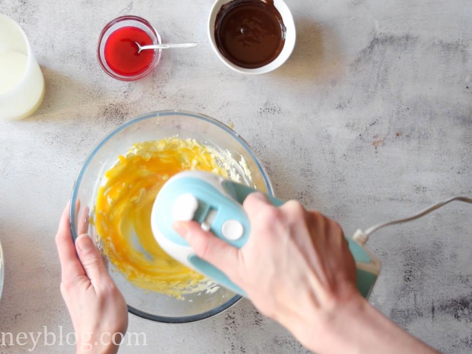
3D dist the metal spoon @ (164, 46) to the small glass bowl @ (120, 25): 64 mm
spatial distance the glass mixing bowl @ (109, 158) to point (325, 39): 292 mm
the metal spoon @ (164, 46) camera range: 659 mm
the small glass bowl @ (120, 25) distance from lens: 681 mm
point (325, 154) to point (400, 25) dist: 179 mm
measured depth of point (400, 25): 691 mm
